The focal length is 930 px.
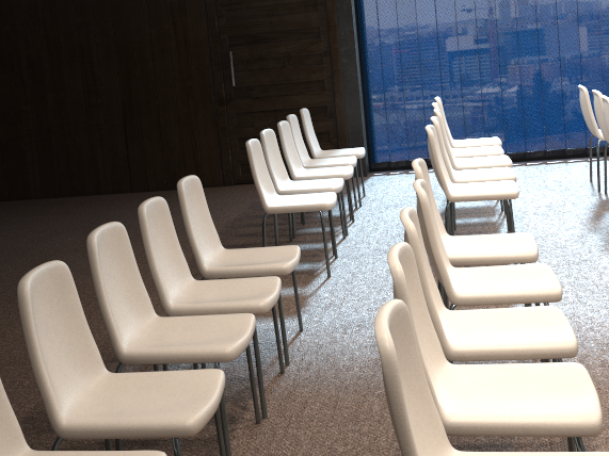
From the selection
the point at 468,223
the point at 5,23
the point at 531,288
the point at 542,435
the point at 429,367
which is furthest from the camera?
the point at 5,23

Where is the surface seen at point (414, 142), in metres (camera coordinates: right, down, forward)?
(1.19, -0.93, 10.11)

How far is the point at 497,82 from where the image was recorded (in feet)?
32.4

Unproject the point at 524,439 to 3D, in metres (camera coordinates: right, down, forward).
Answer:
(0.80, 0.77, 3.55)

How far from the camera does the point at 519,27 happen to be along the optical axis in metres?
9.69

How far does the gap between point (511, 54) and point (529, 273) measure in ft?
20.5

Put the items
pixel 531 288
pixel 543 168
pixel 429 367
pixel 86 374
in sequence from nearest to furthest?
1. pixel 429 367
2. pixel 86 374
3. pixel 531 288
4. pixel 543 168

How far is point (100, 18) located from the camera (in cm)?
1011

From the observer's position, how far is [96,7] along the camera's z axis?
397 inches

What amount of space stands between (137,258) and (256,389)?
10.2ft

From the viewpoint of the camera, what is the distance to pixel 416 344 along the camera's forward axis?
7.71ft

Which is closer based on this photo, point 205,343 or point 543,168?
point 205,343

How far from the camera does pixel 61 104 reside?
10.4m

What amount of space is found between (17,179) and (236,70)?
2.87 meters

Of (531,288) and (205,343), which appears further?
(531,288)

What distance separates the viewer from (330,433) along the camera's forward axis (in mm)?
3750

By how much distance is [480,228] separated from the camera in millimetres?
7070

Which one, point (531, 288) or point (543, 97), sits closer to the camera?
point (531, 288)

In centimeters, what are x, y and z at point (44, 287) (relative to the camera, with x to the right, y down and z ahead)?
(-83, 19, 298)

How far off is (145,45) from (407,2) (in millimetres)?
2897

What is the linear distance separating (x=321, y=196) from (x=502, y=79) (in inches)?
166

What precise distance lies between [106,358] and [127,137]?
5.81 m

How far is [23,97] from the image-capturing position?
411 inches
